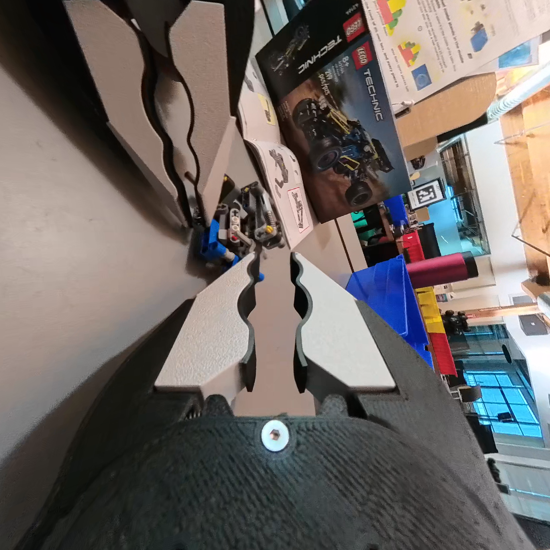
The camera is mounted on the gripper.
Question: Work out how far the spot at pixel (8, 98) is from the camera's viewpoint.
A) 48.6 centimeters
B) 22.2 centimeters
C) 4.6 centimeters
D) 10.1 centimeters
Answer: D) 10.1 centimeters

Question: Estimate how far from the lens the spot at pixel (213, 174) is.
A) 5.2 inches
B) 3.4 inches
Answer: A) 5.2 inches

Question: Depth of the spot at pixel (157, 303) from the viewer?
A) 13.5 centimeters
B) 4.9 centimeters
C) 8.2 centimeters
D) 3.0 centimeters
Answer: A) 13.5 centimeters

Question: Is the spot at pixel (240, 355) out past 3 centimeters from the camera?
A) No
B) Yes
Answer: B) Yes

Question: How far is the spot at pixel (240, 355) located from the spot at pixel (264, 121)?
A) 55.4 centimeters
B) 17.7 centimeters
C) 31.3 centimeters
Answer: C) 31.3 centimeters

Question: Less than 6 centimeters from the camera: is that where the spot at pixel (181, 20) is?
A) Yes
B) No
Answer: B) No

